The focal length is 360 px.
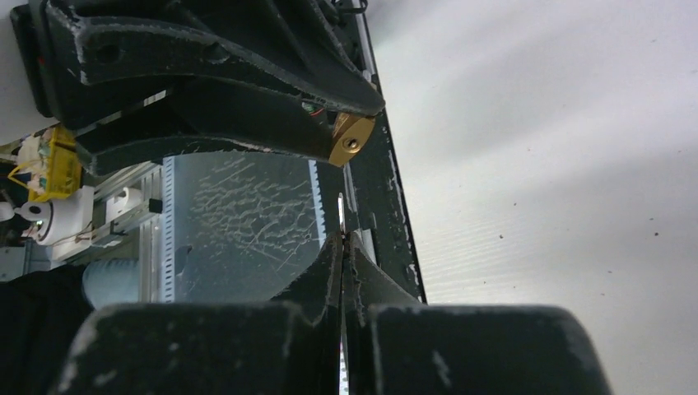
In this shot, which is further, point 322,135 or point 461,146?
point 461,146

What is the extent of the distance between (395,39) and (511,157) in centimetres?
23.2

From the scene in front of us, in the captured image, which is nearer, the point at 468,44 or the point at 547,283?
the point at 547,283

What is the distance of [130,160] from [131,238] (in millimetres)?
735

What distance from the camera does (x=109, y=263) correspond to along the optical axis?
840 millimetres

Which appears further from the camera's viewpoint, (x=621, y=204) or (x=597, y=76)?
(x=597, y=76)

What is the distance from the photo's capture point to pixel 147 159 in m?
0.164

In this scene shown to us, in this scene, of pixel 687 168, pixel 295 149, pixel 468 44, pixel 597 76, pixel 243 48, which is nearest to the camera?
pixel 243 48

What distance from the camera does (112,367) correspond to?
0.031 m

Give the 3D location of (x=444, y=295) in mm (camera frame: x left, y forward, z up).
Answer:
(-105, 384, -104)

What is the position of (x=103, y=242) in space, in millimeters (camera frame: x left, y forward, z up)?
(555, 803, -99)

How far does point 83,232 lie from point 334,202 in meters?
0.688

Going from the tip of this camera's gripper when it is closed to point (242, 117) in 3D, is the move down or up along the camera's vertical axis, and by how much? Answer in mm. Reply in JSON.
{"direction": "up", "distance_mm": 58}

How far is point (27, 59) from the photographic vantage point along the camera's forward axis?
0.394 ft

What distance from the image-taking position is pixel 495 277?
36.0 centimetres

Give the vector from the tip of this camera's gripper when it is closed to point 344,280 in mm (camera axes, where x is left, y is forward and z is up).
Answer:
(-1, -54, -5)

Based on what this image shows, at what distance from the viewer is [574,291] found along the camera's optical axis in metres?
0.320

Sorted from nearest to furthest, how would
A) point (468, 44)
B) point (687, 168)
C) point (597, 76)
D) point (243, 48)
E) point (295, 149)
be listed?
point (243, 48) → point (295, 149) → point (687, 168) → point (597, 76) → point (468, 44)

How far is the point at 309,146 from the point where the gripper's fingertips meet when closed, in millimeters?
64

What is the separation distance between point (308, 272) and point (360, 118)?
0.093 m

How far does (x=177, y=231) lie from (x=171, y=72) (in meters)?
0.613

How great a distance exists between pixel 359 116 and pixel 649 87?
1.025 feet

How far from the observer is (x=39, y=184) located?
808 mm

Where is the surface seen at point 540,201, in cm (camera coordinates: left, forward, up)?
(-19.1, 34.9, -0.2)

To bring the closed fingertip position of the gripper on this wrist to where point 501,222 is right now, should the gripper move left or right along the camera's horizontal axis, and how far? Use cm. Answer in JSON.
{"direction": "right", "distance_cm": 16.1}

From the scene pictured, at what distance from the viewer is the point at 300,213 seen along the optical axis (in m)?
0.512

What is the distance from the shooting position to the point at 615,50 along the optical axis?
33.8 cm
